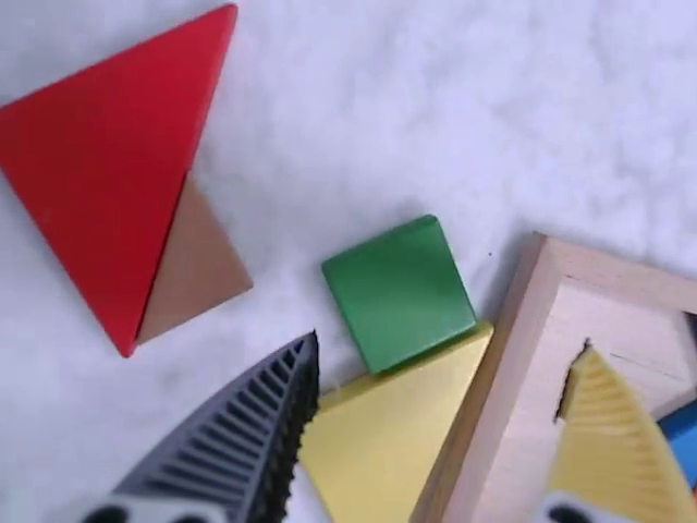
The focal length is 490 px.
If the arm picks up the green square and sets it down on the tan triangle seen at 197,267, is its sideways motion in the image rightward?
No
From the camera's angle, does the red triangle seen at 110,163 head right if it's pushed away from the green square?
No
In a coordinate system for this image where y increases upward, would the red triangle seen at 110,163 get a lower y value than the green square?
No
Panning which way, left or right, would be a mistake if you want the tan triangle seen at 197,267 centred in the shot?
Right
